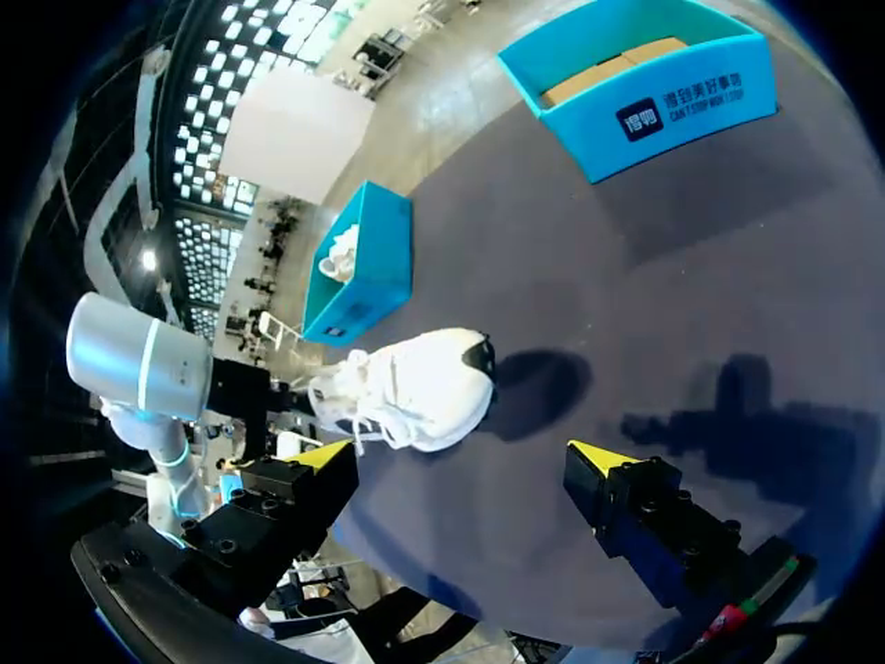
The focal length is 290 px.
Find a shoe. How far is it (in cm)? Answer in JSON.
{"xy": [422, 390], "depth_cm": 22.7}
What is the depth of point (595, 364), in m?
0.310
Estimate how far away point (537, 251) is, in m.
0.395
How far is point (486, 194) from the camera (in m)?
0.495
